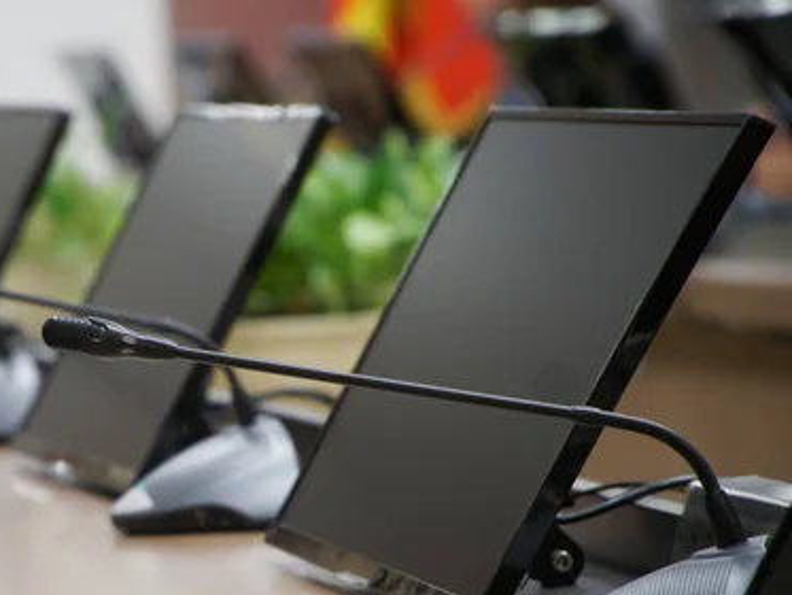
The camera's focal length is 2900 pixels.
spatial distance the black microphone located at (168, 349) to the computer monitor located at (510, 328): 0.21 metres
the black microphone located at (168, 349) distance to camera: 1.64 metres
